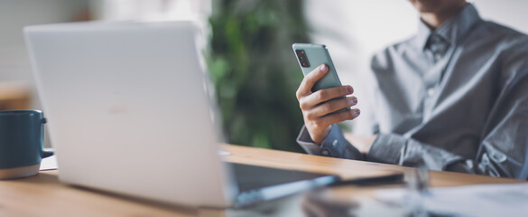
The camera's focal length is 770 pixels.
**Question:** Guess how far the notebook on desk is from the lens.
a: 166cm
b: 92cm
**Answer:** b

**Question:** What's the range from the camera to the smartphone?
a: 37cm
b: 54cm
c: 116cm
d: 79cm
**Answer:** c

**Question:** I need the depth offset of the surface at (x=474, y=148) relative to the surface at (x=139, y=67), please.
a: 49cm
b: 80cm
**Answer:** a

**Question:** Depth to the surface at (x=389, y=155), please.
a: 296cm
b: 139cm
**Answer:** b

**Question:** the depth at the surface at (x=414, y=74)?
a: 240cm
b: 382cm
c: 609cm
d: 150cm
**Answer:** d

